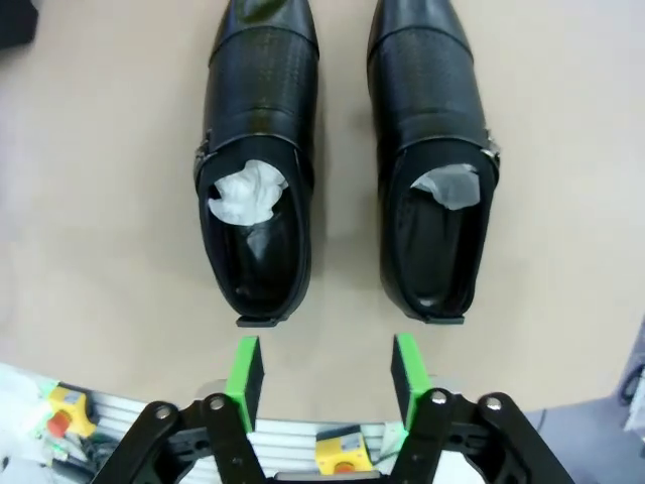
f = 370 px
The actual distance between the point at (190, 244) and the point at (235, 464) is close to 25.7 centimeters.
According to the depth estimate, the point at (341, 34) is 26.1 centimeters from the camera.
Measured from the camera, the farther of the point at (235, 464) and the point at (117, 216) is the point at (117, 216).
